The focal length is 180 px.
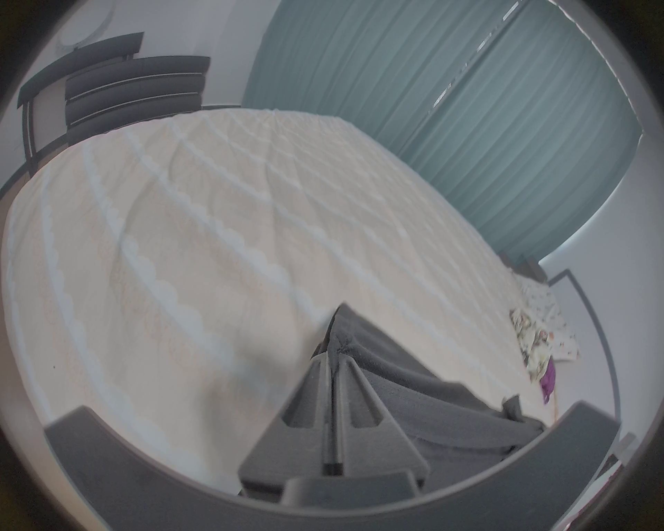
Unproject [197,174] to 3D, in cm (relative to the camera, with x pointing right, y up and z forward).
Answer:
(-17.6, 11.9, 18.6)

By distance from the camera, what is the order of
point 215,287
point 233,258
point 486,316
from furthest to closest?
point 486,316, point 233,258, point 215,287

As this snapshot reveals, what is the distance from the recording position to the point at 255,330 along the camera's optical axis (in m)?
0.128

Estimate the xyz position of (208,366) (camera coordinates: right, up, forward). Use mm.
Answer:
(-84, -69, 97)

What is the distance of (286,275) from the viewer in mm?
167

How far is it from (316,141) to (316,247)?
400 mm

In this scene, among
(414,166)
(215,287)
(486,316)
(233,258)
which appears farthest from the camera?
(414,166)

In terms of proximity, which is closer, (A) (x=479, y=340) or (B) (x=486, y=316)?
(A) (x=479, y=340)

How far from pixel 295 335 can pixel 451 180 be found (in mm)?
1589

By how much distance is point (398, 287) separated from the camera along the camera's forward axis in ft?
0.782

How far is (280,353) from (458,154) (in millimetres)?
1613

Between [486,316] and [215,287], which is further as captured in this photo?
[486,316]

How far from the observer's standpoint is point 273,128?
1.211 ft

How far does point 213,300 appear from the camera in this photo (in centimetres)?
12.3

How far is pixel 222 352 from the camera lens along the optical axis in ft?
0.352

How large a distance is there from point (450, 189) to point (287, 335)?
160.2 centimetres

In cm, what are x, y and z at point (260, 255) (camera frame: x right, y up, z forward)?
(-6.8, 1.0, 16.5)

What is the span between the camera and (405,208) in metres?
0.435

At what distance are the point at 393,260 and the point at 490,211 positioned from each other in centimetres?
157.7

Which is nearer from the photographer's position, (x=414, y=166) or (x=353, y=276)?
(x=353, y=276)

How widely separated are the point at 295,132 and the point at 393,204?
0.331m

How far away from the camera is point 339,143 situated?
0.527 metres

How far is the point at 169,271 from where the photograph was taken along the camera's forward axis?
11.5 centimetres
